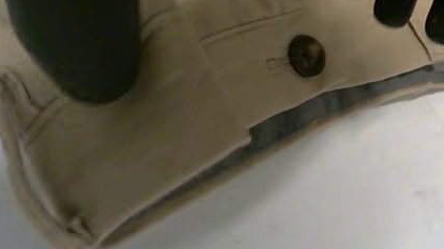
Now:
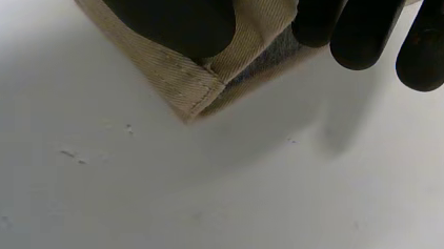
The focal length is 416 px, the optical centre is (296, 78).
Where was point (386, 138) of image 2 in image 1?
[330, 224]
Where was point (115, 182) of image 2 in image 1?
out of view
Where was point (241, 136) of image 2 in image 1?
[184, 242]
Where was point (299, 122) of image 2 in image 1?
[242, 220]
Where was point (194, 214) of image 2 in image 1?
out of view
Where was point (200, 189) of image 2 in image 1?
out of view
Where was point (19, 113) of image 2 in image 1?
out of view
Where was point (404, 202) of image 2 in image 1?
out of view
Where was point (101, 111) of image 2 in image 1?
[44, 236]
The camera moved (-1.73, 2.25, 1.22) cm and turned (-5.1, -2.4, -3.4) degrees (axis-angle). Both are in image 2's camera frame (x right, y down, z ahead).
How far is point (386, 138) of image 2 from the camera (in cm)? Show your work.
Match in image 1: (330, 224)
Lens distortion: small
Corrected for the turn = (330, 224) rotated by (5.1, 2.4, 3.4) degrees = (339, 186)
Disparity in y = 186 - 138 = 48 px
Pixels from centre = 186 - 78 = 108 px
Depth = (focal length * move down - pixels from centre * move ahead) / disparity = (416 * 2.25 - 108 * 1.22) / 48 = (936 - 131.76) / 48 = 804.24 / 48 = 16.8 cm
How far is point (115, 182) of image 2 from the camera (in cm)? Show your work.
Match in image 1: out of view, so can't triangulate
Depth: about 11.3 cm
